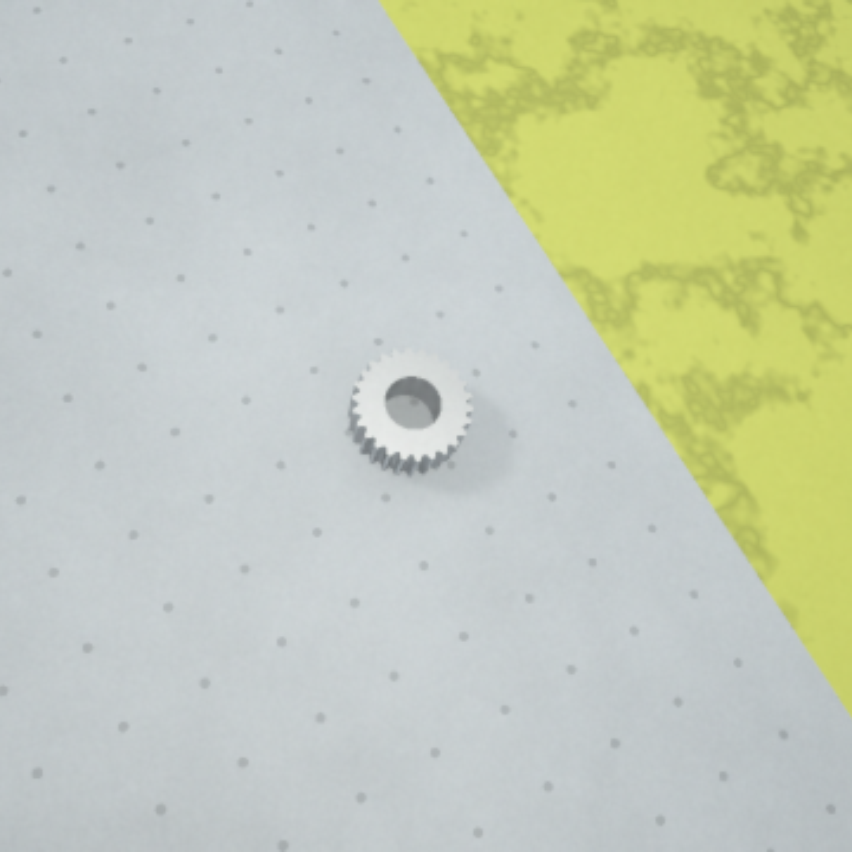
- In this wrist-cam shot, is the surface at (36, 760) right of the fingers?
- no
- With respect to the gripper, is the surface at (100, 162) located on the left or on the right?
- For the surface at (100, 162), it's left.
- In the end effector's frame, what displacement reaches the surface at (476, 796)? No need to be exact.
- Should be 1 cm to the right, 7 cm down and 5 cm forward.
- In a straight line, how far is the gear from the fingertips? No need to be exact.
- 10 cm, roughly.
